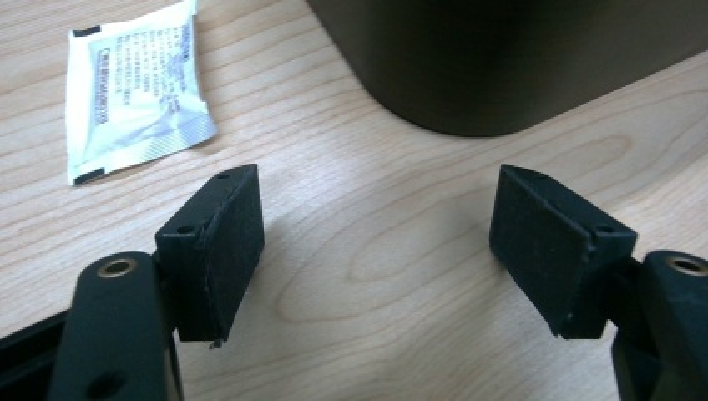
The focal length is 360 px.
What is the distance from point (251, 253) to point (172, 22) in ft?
0.343

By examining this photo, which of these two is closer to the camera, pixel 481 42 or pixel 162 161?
pixel 481 42

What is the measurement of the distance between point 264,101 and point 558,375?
119mm

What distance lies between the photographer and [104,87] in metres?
0.120

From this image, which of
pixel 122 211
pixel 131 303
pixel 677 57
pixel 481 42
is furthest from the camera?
pixel 677 57

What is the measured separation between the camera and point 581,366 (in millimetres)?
91

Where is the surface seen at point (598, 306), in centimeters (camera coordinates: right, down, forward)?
(4.6, 2.0, 6.7)

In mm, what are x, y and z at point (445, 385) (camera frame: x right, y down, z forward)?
(22, 45, 89)

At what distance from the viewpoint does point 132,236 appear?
0.341ft

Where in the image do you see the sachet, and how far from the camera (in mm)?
[132, 87], 121 mm

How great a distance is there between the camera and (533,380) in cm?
9.0

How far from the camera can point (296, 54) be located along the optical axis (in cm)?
13.5

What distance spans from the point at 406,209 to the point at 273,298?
0.149 feet

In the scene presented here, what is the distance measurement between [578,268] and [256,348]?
2.95 inches

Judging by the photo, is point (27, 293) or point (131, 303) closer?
point (131, 303)

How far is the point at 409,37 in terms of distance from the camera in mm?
92

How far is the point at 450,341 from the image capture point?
9.3 cm

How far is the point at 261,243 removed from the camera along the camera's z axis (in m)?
0.101
